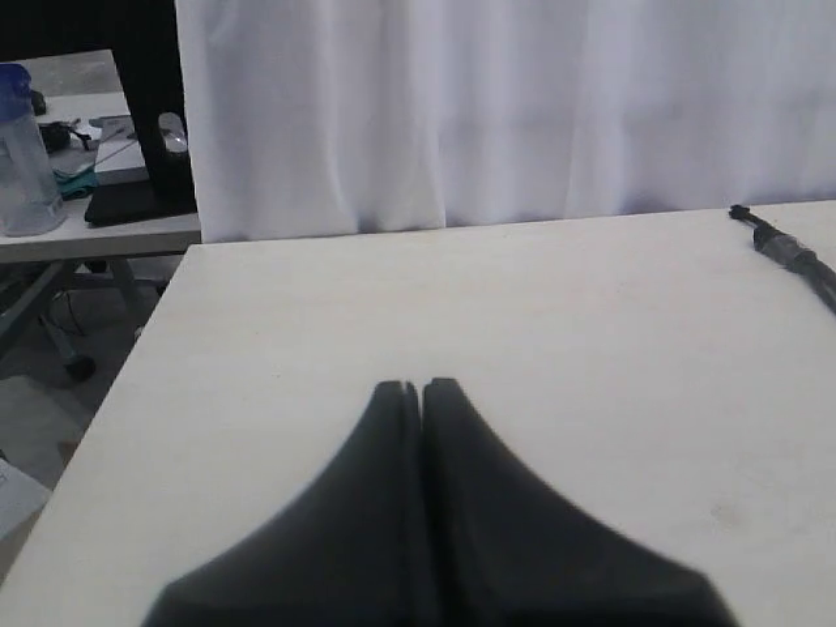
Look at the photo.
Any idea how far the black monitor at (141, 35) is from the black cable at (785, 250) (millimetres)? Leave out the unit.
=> 698
